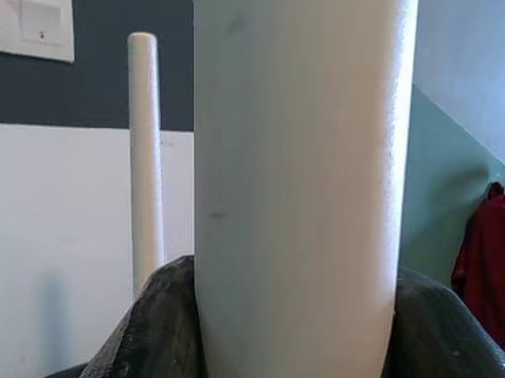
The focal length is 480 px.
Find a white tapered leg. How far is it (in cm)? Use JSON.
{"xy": [304, 59], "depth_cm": 6.1}
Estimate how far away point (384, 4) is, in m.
0.062
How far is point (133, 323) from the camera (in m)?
0.071
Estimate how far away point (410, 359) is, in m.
0.068
